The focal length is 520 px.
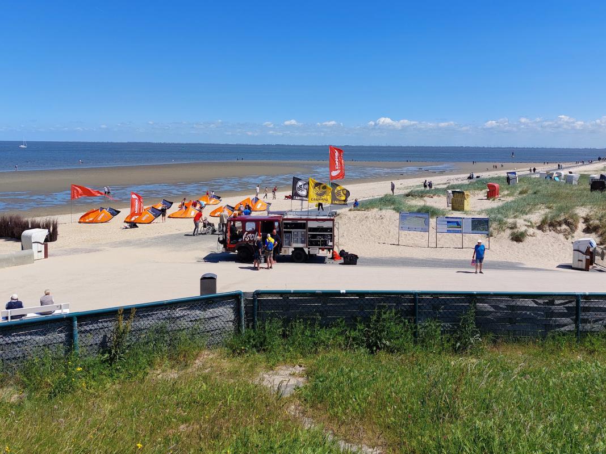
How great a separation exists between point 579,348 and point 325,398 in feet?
17.4

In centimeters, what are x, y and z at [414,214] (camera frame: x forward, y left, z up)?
(2535, -553, 60)

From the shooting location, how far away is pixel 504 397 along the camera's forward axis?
6745 millimetres

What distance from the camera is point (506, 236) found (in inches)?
1003

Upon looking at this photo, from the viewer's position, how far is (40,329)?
772 cm

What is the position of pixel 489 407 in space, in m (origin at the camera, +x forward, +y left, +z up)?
(6.47, -2.35, -2.28)

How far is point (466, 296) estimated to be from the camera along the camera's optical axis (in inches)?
369

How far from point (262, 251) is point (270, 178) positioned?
196 feet

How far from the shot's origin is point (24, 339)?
25.0ft

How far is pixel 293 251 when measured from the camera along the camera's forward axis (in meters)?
21.3

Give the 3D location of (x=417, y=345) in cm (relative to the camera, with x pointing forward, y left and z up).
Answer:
(910, -203, -210)

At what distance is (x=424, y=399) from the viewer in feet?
22.0

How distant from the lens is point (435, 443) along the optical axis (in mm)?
5607

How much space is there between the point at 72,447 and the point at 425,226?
852 inches

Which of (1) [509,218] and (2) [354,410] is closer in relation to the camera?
(2) [354,410]

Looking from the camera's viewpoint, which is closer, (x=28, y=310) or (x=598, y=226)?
(x=28, y=310)

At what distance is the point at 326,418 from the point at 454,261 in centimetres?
1673

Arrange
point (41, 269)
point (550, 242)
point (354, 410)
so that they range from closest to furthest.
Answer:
point (354, 410)
point (41, 269)
point (550, 242)

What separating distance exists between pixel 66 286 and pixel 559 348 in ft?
45.6

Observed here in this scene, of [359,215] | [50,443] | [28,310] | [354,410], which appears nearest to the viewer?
[50,443]

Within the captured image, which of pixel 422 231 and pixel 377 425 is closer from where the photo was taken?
pixel 377 425

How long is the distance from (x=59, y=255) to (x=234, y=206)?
16961 millimetres

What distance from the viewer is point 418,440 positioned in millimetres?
5801
